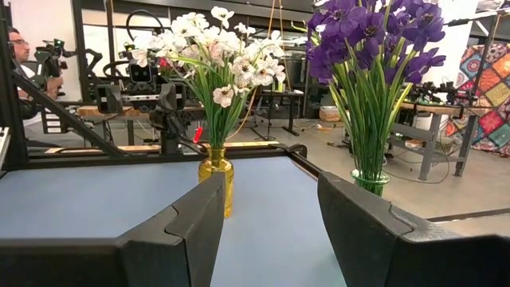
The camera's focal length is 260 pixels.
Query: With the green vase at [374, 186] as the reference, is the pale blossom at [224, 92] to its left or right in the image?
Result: Left.
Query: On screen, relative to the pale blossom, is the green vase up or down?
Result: Down.
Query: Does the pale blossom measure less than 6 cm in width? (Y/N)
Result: Y.
